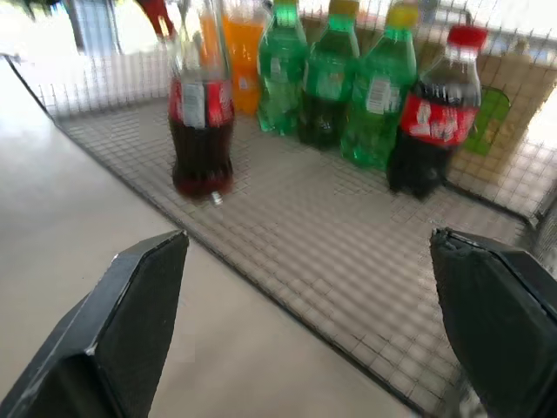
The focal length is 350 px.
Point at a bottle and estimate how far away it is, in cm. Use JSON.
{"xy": [444, 100], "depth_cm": 31.3}
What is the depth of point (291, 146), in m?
0.435
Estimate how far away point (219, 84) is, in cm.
28.3
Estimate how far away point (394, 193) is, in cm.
36.6
